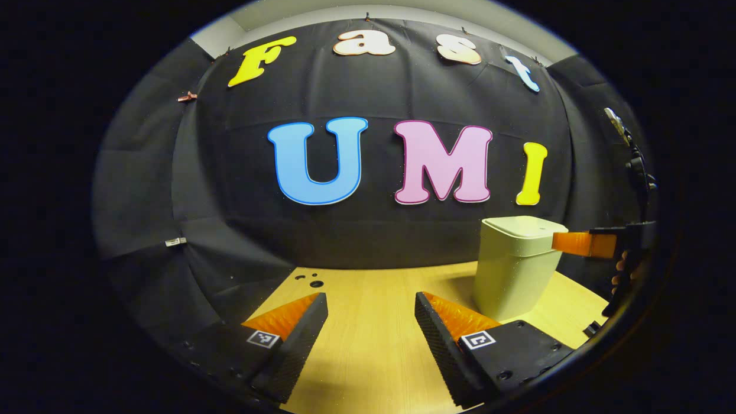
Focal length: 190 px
In this photo, of the spot at (297,117) and the spot at (278,344), the more distant one is the spot at (297,117).
In this photo, of the spot at (334,303) and the spot at (250,206), the more distant one is the spot at (250,206).
The estimated depth of the spot at (289,194) from the camera is 61.4 cm.
The segment joining the spot at (334,303) and the spot at (323,180) has a length of 45.7 cm.
The distance from the camera to the spot at (301,77) is 50.4 cm.
In this image, the depth of the spot at (323,180) is roughly 60.5 cm.
The distance from the spot at (278,344) to the spot at (301,77) is 78.2 cm.
